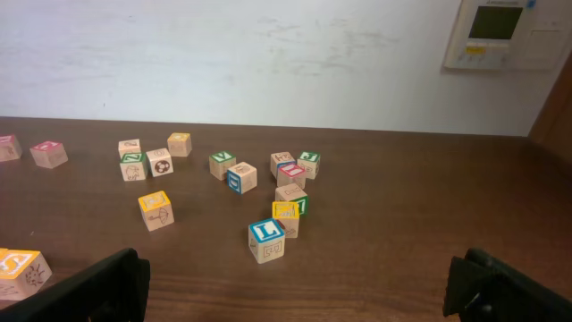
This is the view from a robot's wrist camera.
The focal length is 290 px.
depth of point (60, 117) relative to point (319, 266), how much more
(Unit: cm) Tell me briefly.
Looks like 30.6 centimeters.
If I'm looking through this camera, how far away is point (174, 220) (cm)? Answer in a sentence.
It's about 35.6 centimeters away.
So how far away from us is point (38, 60) in this picture (cm)? Answer in a sentence.
It's about 55.3 centimeters away.
distance camera point (54, 40)
(Unit: cm) Tell me briefly.
Maybe 53.5 centimeters.
depth of point (229, 167)
(Unit: cm) Answer in a sentence.
It's 43.7 centimeters away.
100 centimeters — is point (196, 136) closer than that to the camera?
yep
